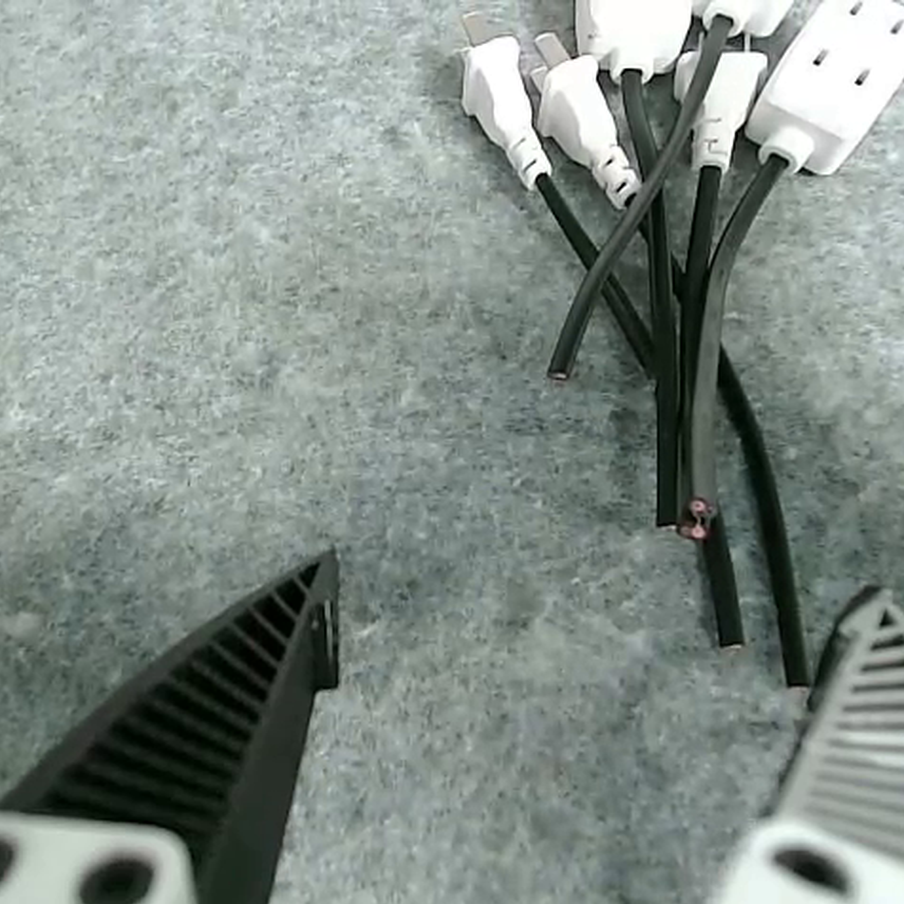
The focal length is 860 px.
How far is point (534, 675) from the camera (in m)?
0.18
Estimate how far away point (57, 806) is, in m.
0.08
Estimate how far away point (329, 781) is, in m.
0.18
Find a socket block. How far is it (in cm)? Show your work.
Position in the image: (840, 78)
Opposite edges: (789, 49), (881, 112)
Apparent size = √((881 - 789)² + (112 - 49)²) = 112 px
Real size ≈ 2.8 cm
Distance = focal length · real size / apparent size = 860 · 2.8 / 112 = 21.5 cm
